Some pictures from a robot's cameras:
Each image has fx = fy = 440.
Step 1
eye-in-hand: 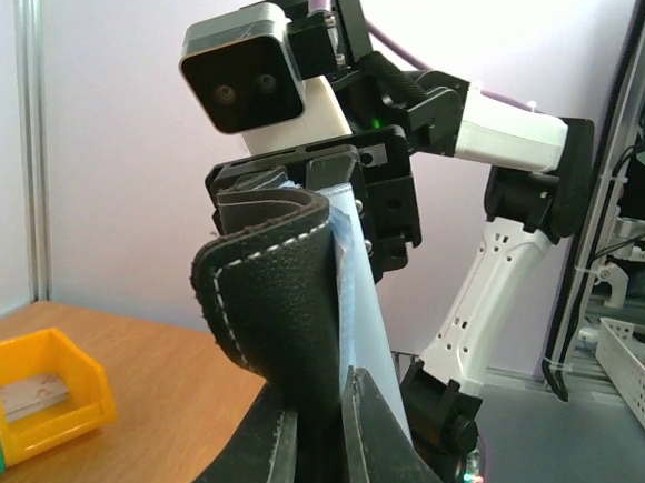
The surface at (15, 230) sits 82 centimetres from the camera.
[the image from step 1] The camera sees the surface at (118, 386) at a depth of 63 centimetres.
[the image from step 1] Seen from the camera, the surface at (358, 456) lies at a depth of 6 centimetres.
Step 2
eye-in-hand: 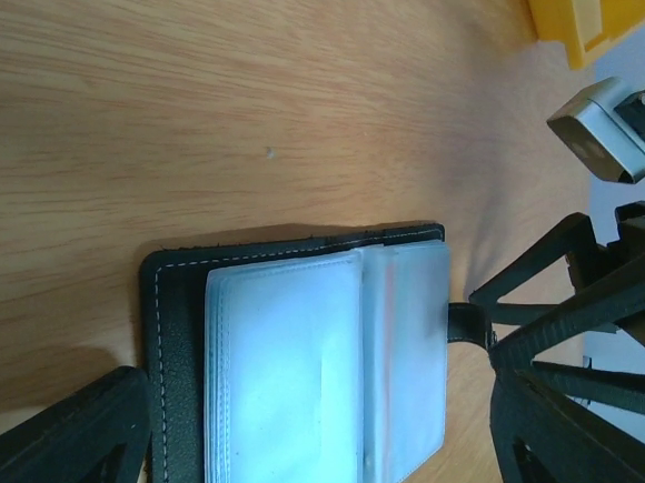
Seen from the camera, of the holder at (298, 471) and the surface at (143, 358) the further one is the holder at (298, 471).
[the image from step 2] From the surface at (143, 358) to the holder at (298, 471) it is 6 centimetres.
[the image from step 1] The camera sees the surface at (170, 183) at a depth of 80 centimetres.
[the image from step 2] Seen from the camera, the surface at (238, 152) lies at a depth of 12 centimetres.
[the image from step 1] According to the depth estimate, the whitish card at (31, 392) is 57 centimetres from the camera.
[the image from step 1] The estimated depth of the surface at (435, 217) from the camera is 76 centimetres.
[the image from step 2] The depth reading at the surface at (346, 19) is 15 centimetres.
